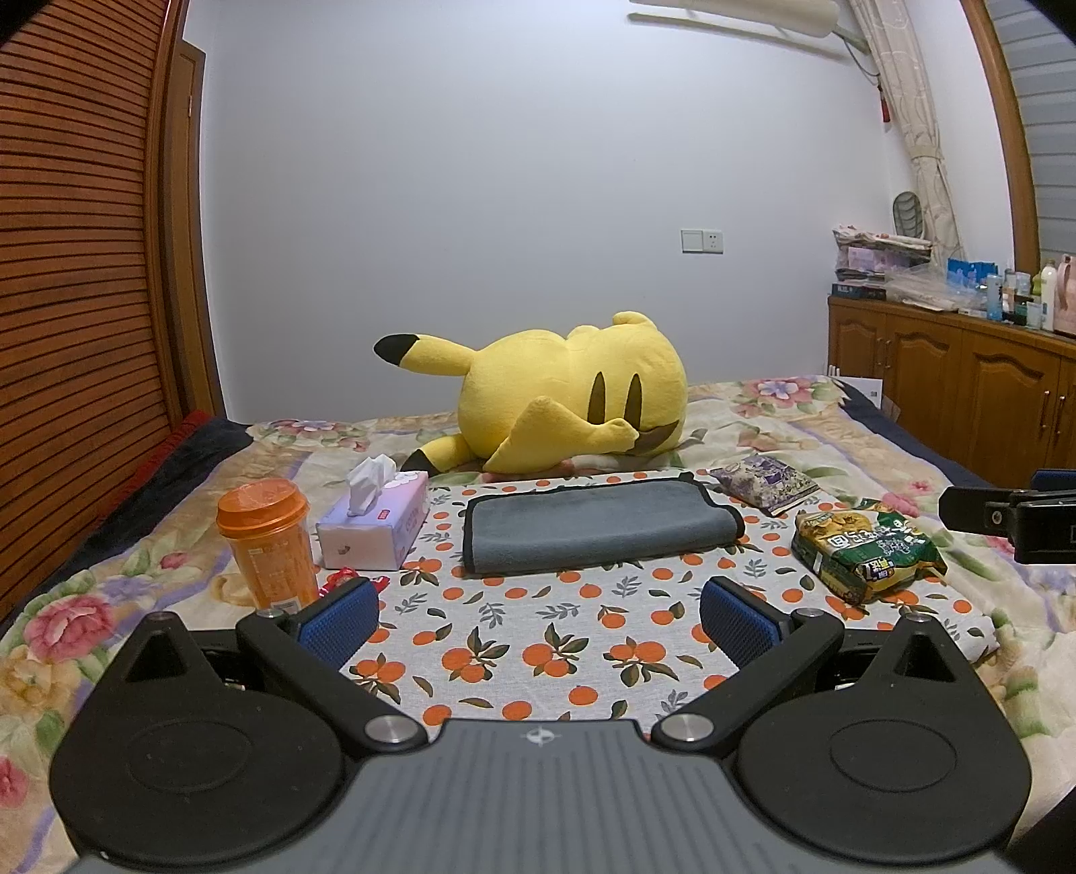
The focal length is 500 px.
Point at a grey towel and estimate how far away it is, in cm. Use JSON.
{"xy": [569, 526], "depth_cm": 55.6}
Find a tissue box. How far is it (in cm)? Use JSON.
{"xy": [371, 541], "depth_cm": 50.2}
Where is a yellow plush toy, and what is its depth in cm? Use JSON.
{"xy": [543, 399], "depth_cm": 70.6}
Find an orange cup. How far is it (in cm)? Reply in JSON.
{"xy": [259, 517], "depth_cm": 34.7}
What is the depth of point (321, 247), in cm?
164.4
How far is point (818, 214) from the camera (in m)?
1.69
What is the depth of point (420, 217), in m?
1.64
